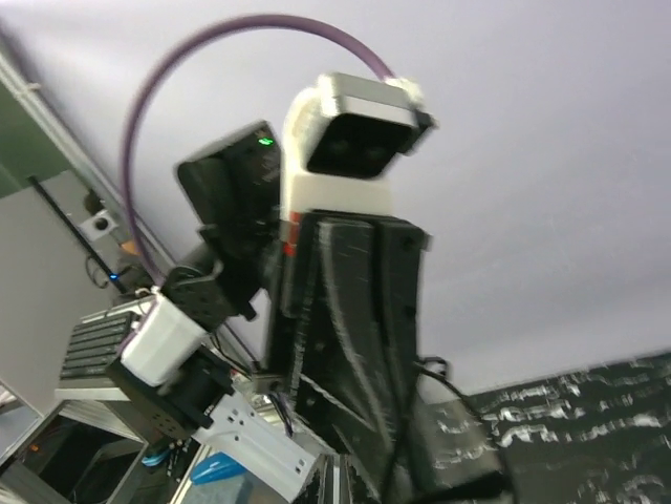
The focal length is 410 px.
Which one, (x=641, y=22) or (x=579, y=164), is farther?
(x=579, y=164)

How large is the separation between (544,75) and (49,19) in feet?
2.147

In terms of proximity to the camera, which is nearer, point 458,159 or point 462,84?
point 462,84

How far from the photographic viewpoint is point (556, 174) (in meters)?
0.599

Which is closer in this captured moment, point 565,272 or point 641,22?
point 641,22

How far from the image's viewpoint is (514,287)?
69.0cm

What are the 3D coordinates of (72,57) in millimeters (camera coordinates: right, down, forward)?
(-368, -274, 560)

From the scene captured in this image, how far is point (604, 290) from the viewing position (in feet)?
2.160

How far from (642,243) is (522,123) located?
0.269 metres

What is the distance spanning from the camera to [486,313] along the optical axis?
2.370ft

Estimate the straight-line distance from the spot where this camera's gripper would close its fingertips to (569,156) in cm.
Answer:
56.9

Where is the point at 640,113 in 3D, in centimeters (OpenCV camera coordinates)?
(39.8, -18.9, 53.8)

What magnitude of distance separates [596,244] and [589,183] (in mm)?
101

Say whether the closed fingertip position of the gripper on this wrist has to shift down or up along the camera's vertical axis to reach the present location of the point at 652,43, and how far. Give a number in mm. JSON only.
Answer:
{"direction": "up", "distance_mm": 278}

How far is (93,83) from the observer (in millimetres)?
575

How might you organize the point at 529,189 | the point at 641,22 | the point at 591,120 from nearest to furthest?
the point at 641,22, the point at 591,120, the point at 529,189

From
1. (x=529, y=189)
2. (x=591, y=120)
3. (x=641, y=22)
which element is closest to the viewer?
(x=641, y=22)

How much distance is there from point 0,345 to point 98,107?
375 mm

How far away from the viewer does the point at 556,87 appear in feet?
1.765

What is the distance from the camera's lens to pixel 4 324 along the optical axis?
59.6 cm

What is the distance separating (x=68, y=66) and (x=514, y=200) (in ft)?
2.210

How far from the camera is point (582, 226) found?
628mm

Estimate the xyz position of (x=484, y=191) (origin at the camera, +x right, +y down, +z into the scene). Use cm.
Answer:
(22.3, -9.9, 62.9)

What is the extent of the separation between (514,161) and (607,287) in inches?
10.41

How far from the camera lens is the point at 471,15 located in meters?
0.509

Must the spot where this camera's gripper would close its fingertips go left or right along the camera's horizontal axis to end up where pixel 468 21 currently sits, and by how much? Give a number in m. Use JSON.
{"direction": "right", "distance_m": 0.164}

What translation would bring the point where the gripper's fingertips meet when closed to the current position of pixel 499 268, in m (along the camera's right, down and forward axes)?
(0.267, 0.000, 0.531)
